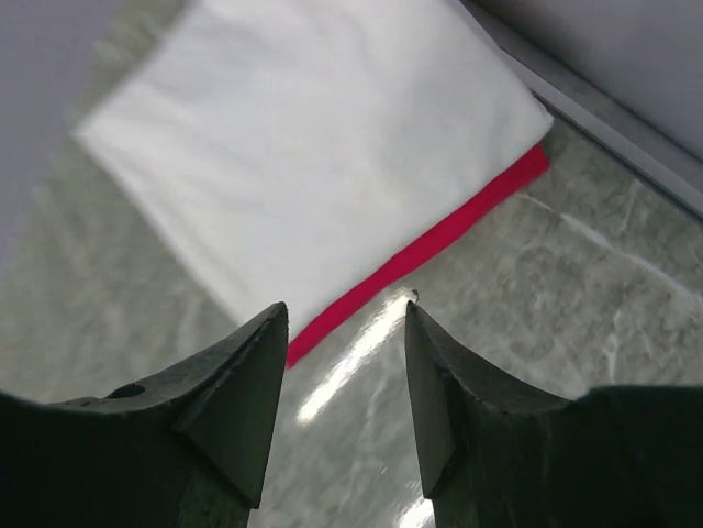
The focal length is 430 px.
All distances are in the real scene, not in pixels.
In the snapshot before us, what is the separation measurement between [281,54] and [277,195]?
86mm

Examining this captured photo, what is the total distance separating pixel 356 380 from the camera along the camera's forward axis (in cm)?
32.5

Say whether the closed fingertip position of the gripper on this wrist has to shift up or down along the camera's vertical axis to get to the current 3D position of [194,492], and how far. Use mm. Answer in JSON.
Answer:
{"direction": "down", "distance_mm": 19}

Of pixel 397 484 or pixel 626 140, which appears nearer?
pixel 626 140

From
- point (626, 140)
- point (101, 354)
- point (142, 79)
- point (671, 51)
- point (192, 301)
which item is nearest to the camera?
point (671, 51)

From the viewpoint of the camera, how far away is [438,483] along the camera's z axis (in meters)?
0.085

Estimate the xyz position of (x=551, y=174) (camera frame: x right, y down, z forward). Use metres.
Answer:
(0.116, -0.053, 0.260)

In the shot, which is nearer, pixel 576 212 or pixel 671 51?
pixel 671 51

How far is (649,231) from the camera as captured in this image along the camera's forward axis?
9.63 inches

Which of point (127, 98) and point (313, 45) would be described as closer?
point (313, 45)

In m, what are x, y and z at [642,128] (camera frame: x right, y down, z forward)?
(0.163, -0.077, 0.247)

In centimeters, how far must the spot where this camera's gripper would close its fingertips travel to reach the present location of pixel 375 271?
12.8

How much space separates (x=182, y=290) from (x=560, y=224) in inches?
12.05

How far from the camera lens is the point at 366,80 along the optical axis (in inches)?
9.62

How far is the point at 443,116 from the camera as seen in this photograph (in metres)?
0.232

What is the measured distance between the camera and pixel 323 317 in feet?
0.992

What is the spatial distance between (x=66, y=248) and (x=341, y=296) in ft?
1.044

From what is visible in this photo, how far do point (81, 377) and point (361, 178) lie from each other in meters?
0.385

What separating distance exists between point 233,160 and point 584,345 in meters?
0.255

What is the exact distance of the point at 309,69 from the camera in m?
0.257

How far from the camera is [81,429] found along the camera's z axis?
0.044m

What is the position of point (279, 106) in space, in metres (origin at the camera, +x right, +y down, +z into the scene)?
(-0.051, -0.097, 0.269)

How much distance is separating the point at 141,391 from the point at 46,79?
1.372 feet

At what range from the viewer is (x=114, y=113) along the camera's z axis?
308mm

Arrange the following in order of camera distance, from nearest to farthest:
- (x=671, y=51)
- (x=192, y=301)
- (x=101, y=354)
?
(x=671, y=51) < (x=192, y=301) < (x=101, y=354)

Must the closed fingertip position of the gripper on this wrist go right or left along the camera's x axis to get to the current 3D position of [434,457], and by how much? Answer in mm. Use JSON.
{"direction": "right", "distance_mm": 21}

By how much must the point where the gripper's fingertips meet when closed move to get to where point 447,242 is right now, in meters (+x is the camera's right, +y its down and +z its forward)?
(0.060, -0.031, 0.124)
